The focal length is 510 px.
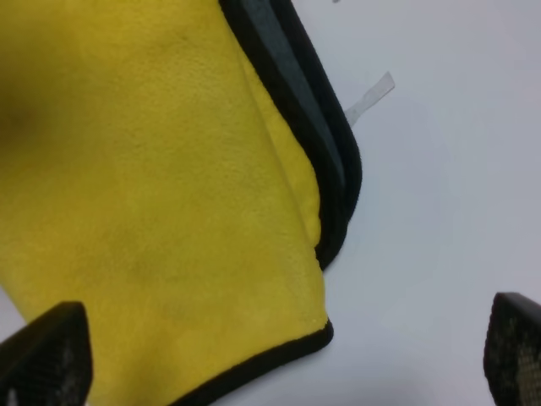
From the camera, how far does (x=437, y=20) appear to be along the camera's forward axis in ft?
0.82

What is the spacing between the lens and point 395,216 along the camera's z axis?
26.0cm

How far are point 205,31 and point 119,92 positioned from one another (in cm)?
3.9

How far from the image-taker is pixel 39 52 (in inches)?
7.27

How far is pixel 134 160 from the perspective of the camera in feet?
0.64

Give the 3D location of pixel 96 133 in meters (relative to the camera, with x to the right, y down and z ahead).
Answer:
(-0.065, -0.026, 0.190)

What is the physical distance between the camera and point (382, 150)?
253 millimetres

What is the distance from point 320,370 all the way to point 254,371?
64mm

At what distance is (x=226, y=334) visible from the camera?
0.21 metres

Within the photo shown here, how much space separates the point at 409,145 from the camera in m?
0.26

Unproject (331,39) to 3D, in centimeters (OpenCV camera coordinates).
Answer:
(2.7, -7.6, 23.9)

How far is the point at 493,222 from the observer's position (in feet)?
0.90

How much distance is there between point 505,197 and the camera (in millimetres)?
273

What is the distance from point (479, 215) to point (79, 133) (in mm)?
199

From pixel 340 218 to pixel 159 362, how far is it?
0.10 metres

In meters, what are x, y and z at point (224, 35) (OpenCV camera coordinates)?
(-0.018, -0.063, 0.195)

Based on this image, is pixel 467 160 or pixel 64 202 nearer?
pixel 64 202

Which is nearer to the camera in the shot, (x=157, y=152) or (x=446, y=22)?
(x=157, y=152)

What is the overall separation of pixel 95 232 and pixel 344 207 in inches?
4.09

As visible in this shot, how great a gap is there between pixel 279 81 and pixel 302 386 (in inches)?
5.92

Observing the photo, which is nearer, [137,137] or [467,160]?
[137,137]
